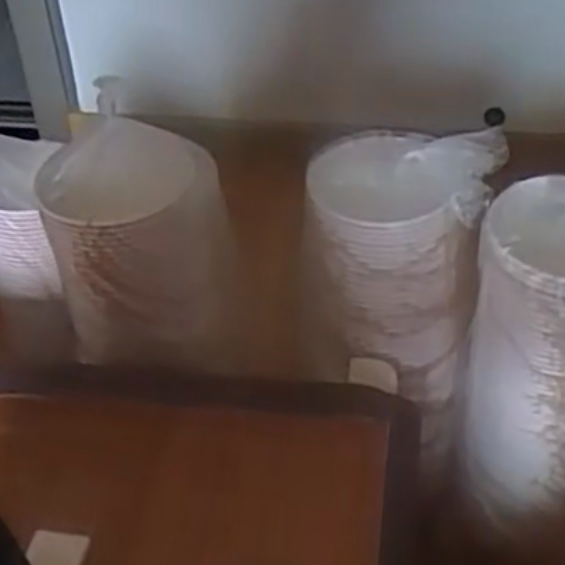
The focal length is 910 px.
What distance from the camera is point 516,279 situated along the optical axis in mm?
845

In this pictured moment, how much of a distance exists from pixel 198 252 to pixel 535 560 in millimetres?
524

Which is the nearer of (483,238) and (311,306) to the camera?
(483,238)

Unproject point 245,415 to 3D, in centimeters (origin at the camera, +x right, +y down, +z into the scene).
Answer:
(-3.6, 13.3, 93.6)

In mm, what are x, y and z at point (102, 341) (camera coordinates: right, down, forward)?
(-199, 65, 1041)

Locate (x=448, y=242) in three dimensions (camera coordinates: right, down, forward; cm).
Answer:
(17.6, -4.2, 95.2)

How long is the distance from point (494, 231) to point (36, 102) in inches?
59.02

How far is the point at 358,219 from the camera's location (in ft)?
3.030

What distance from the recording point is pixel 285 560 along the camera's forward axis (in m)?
0.807

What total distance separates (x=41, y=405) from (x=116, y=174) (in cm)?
24.6

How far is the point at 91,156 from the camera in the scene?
0.966 meters

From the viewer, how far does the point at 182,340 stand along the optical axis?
1026 mm

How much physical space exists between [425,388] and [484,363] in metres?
0.115

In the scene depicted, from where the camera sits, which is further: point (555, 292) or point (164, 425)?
point (164, 425)

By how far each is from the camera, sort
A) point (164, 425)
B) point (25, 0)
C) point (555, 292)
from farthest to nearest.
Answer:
point (25, 0) > point (164, 425) > point (555, 292)

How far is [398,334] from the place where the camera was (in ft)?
3.213

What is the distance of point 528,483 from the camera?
103.4 centimetres

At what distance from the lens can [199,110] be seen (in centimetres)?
210.2

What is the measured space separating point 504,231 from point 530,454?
28.5cm

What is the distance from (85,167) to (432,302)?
1.295 feet

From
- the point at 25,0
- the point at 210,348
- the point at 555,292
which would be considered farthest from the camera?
the point at 25,0

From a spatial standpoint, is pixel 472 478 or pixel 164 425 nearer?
pixel 164 425

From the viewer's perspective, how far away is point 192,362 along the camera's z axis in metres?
1.031
